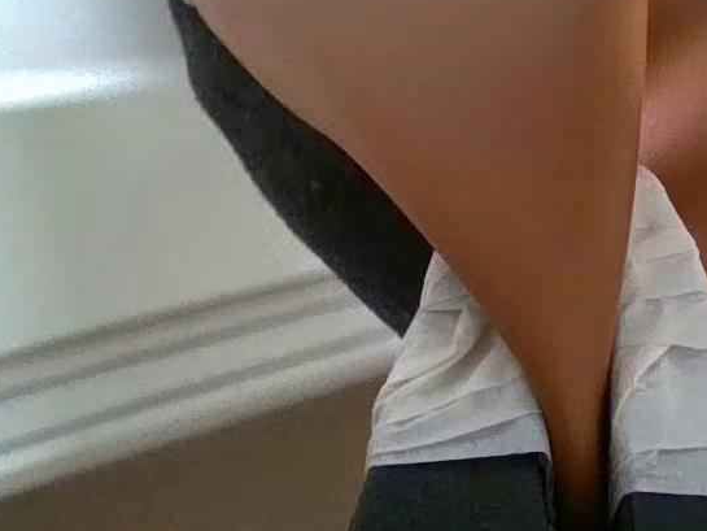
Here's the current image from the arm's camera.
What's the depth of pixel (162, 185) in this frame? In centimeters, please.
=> 78.0 cm
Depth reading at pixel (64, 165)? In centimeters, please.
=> 75.6 cm
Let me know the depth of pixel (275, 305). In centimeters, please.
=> 78.5 cm
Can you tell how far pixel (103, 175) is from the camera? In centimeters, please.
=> 76.5 cm
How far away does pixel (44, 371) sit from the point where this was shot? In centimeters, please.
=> 70.7 cm
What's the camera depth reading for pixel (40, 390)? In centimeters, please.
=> 70.3 cm
